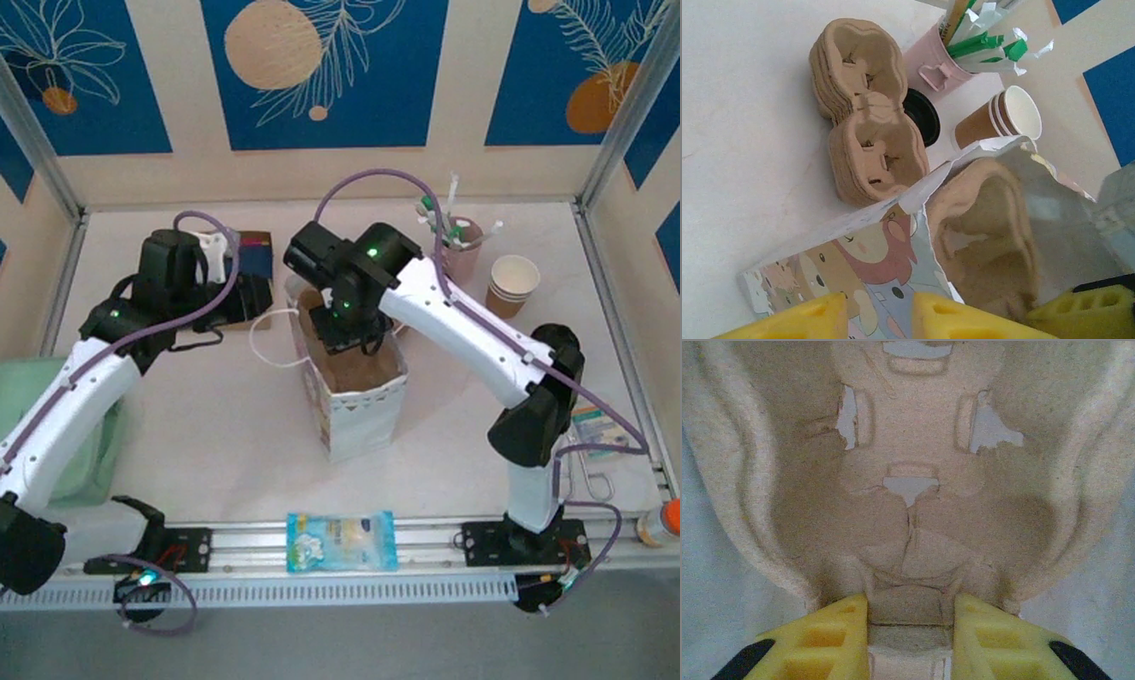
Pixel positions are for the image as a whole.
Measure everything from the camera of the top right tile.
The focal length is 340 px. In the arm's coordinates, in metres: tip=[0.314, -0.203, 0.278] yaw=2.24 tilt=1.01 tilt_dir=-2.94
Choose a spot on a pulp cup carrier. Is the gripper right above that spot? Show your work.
Pulp cup carrier: at (984, 228)
Going straight down, the gripper lands at: (704, 324)
Gap right in the picture ~ 0.112 m
Gap up in the picture ~ 0.052 m
Picture right, in the arm's axes = (cos(yaw), sin(yaw)) = (cos(2.24), sin(2.24)) = (-0.620, 0.784)
Picture up, in the arm's axes = (-sin(yaw), cos(yaw)) = (-0.784, -0.620)
Move = gap right * picture right + gap up * picture up = 0.112 * (-0.620, 0.784) + 0.052 * (-0.784, -0.620) = (-0.110, 0.056) m
Goal = tip + move = (0.314, -0.203) + (-0.110, 0.056) = (0.204, -0.147) m
Distance to move = sqrt((-0.110)**2 + 0.056**2) = 0.123 m
Lined up (within 0.02 m)? 0.123 >= 0.02, so no
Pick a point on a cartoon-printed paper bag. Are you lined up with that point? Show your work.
Cartoon-printed paper bag: at (856, 270)
Going straight down, the gripper lands at: (704, 324)
Gap right in the picture ~ 0.031 m
Gap up in the picture ~ 0.021 m
Picture right, in the arm's axes = (cos(yaw), sin(yaw)) = (cos(2.24), sin(2.24)) = (-0.620, 0.784)
Picture up, in the arm's axes = (-sin(yaw), cos(yaw)) = (-0.784, -0.620)
Move = gap right * picture right + gap up * picture up = 0.031 * (-0.620, 0.784) + 0.021 * (-0.784, -0.620) = (-0.036, 0.011) m
Goal = tip + move = (0.314, -0.203) + (-0.036, 0.011) = (0.278, -0.192) m
Distance to move = sqrt((-0.036)**2 + 0.011**2) = 0.038 m
Lined up (within 0.02 m)? 0.038 >= 0.02, so no
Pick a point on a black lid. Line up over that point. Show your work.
Black lid: at (923, 116)
Going straight down, the gripper lands at: (704, 324)
Gap right in the picture ~ 0.238 m
Gap up in the picture ~ 0.278 m
Picture right, in the arm's axes = (cos(yaw), sin(yaw)) = (cos(2.24), sin(2.24)) = (-0.620, 0.784)
Picture up, in the arm's axes = (-sin(yaw), cos(yaw)) = (-0.784, -0.620)
Move = gap right * picture right + gap up * picture up = 0.238 * (-0.620, 0.784) + 0.278 * (-0.784, -0.620) = (-0.366, 0.014) m
Goal = tip + move = (0.314, -0.203) + (-0.366, 0.014) = (-0.052, -0.189) m
Distance to move = sqrt((-0.366)**2 + 0.014**2) = 0.366 m
Already lined up (within 0.02 m)? 0.366 >= 0.02, so no
